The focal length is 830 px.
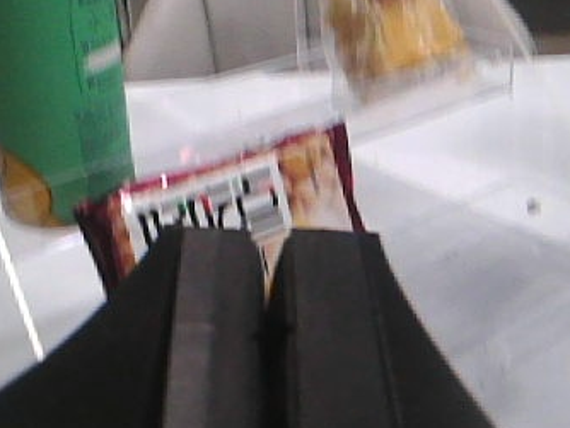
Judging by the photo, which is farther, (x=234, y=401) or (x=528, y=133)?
(x=528, y=133)

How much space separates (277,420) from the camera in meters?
0.08

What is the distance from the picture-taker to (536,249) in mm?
554

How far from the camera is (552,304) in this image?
498 mm

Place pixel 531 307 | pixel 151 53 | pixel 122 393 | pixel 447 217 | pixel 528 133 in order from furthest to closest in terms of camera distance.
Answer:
pixel 151 53 → pixel 528 133 → pixel 447 217 → pixel 531 307 → pixel 122 393

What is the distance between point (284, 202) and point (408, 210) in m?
0.24

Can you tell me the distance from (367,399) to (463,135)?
0.68 m

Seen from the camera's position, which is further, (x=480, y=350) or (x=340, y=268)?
(x=480, y=350)

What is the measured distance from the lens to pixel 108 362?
0.09 meters

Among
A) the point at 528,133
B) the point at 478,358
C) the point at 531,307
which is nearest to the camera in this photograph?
the point at 478,358

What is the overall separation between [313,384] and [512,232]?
0.51 metres

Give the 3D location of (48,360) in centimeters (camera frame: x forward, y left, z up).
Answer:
(8.4, 2.3, -1.4)

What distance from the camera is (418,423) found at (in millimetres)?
80

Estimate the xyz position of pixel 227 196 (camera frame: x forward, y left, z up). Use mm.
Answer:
(379, 26, 8)

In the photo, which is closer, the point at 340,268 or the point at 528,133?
the point at 340,268

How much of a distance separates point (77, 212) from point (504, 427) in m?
0.22

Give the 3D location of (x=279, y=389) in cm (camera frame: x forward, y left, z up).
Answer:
(8.6, 0.1, -1.7)

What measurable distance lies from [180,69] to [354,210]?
645 millimetres

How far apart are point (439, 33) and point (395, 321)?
44.1cm

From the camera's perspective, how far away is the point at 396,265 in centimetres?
54.6

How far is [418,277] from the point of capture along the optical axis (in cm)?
53.2

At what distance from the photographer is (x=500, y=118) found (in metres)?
0.77

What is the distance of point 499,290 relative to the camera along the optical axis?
20.16 inches
